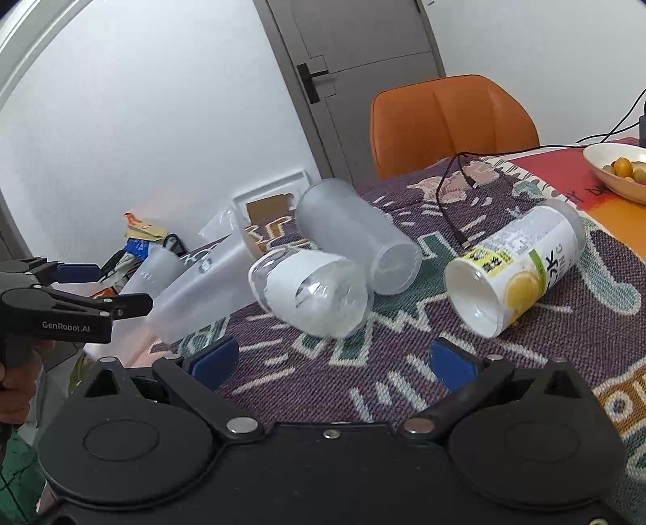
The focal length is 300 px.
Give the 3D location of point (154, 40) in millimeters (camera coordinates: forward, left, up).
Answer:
(1138, 1025, 1321)

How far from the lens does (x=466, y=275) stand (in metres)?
0.187

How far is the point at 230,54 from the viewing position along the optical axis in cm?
127.6

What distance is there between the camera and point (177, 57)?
122.9 cm

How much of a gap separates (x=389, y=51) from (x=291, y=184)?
0.964 meters

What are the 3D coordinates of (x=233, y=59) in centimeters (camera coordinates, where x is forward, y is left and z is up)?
(129.4, 53.6, 114.3)

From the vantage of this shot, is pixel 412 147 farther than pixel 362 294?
Yes

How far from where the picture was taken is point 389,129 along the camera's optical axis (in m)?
0.664

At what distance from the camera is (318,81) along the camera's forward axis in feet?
4.582

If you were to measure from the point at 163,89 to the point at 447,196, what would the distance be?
1.735 m

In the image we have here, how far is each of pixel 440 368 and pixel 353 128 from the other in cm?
164.8

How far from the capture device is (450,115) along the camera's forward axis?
0.694m

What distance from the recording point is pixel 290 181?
167.3 cm

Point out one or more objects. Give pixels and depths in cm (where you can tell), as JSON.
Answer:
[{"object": "large frosted cup", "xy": [359, 238], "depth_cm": 26.8}, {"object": "white-sleeved clear cup", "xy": [311, 291]}, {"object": "black cable", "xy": [462, 237]}, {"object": "lemon-label cup", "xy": [521, 267], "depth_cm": 16.8}]

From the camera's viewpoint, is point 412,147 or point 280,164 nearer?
point 412,147

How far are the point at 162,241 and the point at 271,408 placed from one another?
1.764 metres

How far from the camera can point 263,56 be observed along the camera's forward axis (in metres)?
1.308

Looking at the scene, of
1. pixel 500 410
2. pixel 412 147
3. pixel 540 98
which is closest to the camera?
pixel 500 410
